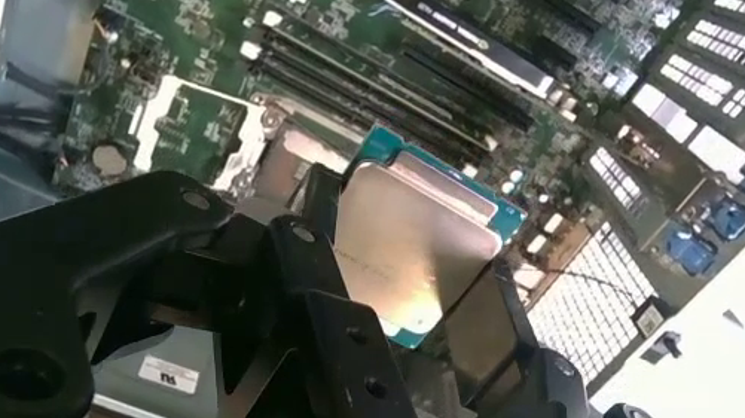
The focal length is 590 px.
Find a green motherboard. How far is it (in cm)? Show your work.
Location: (250, 23)
Edge pixels: (94, 41), (640, 60)
Span in the image = sqrt((640 - 94)^2 + (60 - 41)^2) = 546 px
True span: about 31.3 cm
Depth = focal length * true span / span in the image = 590 * 31.3 / 546 = 33.8 cm
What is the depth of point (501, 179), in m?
0.375
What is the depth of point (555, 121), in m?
0.357
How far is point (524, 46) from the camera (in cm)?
33.4
